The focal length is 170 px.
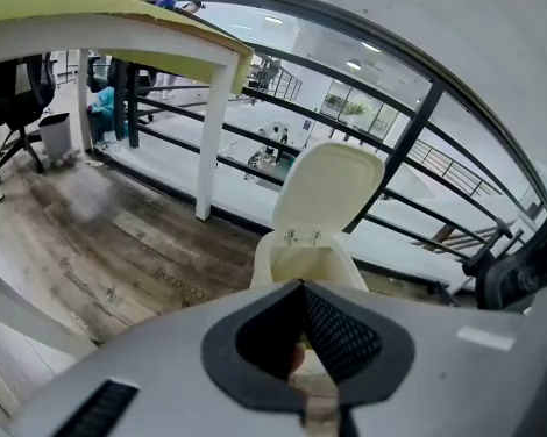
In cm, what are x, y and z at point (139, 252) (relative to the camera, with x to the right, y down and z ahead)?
(-55.1, 15.3, 64.8)

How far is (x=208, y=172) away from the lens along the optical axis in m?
0.699

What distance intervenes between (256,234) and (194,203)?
0.354m

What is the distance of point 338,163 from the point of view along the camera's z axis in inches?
10.02

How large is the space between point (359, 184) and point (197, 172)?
36.64 inches

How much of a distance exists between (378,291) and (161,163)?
1.416 meters

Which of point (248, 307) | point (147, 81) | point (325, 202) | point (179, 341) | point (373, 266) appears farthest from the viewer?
point (147, 81)

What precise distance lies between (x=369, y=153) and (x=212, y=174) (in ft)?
2.096

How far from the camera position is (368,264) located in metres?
0.860

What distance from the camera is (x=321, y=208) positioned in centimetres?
33.9

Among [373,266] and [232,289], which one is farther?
[373,266]

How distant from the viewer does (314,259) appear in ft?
1.548

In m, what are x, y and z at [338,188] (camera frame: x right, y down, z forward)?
(0.116, -0.052, 0.300)

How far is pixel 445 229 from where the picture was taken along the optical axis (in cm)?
222.5

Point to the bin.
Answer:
(305, 246)

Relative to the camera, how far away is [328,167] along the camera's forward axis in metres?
0.259

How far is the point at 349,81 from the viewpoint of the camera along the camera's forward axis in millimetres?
495

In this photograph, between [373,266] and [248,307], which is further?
[373,266]
